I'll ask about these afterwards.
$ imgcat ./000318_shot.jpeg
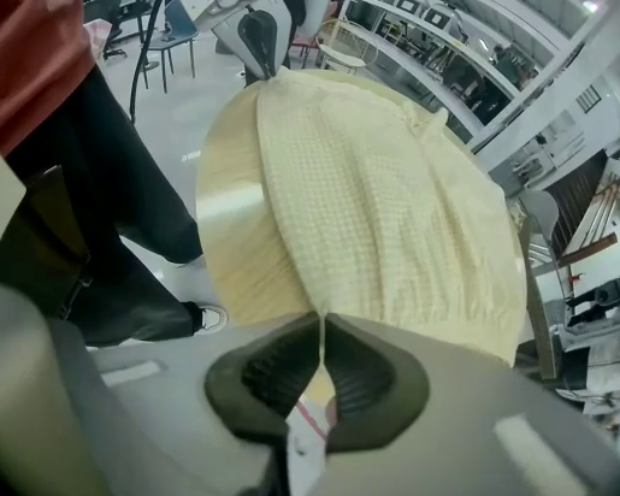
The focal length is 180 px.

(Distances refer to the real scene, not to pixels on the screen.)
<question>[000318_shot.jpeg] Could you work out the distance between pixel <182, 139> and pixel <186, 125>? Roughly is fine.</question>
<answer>16 cm</answer>
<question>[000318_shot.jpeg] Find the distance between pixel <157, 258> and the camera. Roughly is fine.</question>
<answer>79 cm</answer>
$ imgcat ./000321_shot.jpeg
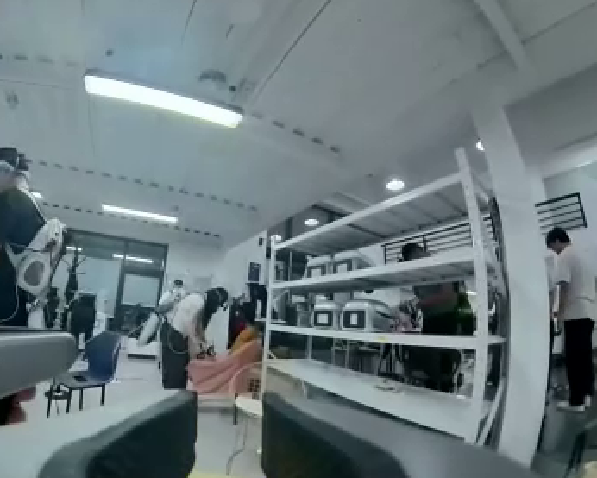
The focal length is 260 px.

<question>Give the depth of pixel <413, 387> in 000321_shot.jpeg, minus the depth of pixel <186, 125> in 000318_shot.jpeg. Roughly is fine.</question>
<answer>75 cm</answer>
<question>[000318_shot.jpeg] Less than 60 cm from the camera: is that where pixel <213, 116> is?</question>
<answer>Nope</answer>
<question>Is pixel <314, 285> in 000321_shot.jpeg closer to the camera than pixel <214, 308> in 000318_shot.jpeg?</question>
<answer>Nope</answer>
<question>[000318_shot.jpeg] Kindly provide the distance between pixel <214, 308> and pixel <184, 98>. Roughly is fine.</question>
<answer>180 cm</answer>
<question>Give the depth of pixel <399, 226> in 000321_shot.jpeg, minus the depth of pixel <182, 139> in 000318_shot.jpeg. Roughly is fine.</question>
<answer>117 cm</answer>
